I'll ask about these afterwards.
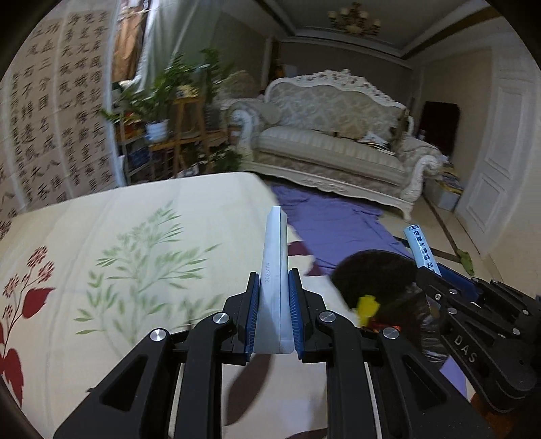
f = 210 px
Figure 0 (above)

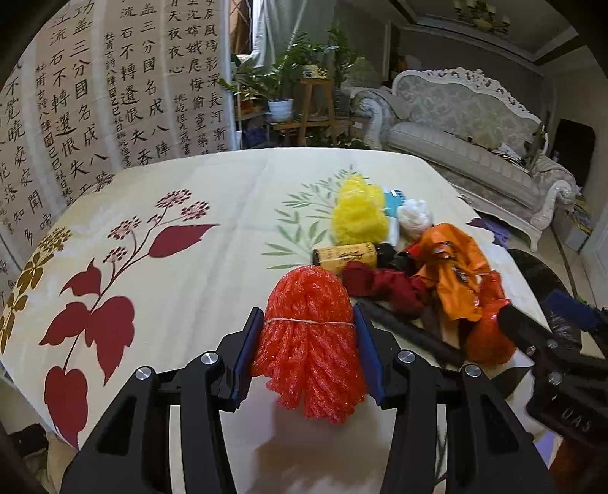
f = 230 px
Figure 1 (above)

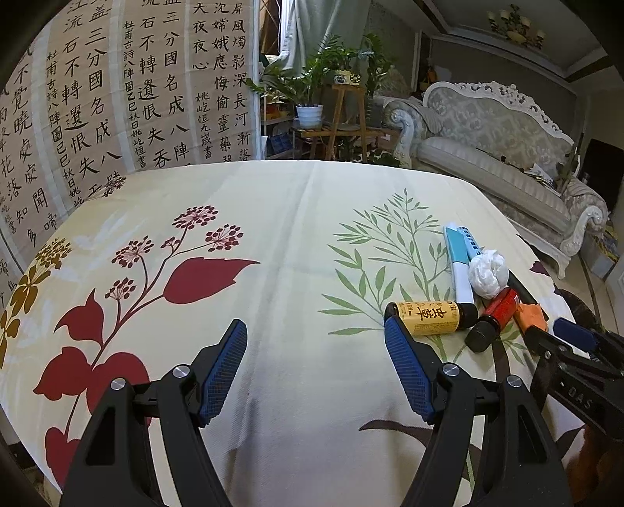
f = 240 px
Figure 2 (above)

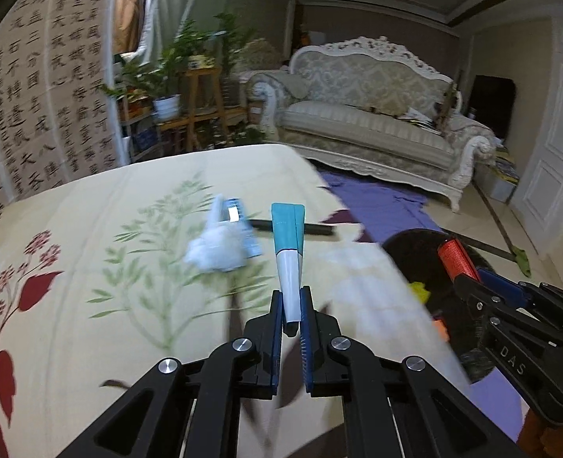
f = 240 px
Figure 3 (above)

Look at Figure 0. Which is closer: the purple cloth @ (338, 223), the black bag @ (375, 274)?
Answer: black bag
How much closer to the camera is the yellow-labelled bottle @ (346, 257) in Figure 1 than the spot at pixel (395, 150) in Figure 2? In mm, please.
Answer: 1403
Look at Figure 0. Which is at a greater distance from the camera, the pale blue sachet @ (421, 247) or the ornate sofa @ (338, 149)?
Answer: ornate sofa
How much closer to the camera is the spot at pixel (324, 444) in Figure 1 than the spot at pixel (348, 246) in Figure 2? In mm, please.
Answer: 124
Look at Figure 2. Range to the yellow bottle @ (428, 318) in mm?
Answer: 140
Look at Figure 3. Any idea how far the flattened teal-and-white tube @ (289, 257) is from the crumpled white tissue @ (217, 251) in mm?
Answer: 82
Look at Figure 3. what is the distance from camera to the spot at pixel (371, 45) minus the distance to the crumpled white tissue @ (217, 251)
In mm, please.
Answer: 1501
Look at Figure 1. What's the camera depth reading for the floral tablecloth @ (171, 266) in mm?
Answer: 200
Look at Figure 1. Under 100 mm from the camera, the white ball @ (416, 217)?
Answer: No
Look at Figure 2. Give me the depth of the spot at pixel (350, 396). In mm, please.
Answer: 124
